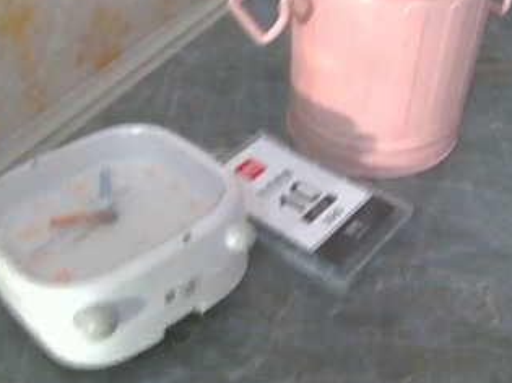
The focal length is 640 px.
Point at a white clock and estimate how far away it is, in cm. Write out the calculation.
Location: (116, 236)
Edge pixels: (3, 301), (231, 176)
Size in the image = √((231 − 3)² + (301 − 176)²) = 260 px
Physical size ≈ 9.3 cm
Distance from the camera = focal length × physical size ÷ size in the image = 640 × 9.3 ÷ 260 = 22.9 cm
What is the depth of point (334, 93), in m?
0.291
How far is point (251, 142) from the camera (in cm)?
31.4
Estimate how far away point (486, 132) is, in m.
0.342
